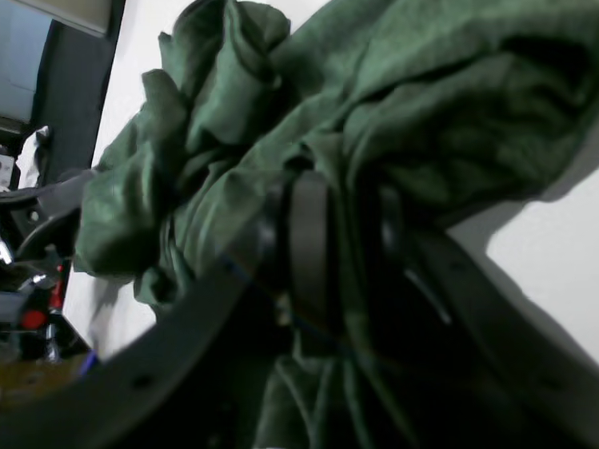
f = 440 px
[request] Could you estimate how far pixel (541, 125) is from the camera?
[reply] It's roughly 0.104 metres from the lens.
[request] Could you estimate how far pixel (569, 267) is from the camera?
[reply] It's roughly 0.116 metres from the lens.
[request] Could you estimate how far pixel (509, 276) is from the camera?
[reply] It's roughly 0.127 metres from the lens.
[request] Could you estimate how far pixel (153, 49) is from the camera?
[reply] It's roughly 0.479 metres from the lens.
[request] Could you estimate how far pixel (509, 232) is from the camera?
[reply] It's roughly 0.127 metres from the lens.
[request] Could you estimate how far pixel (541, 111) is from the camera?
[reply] It's roughly 0.101 metres from the lens.
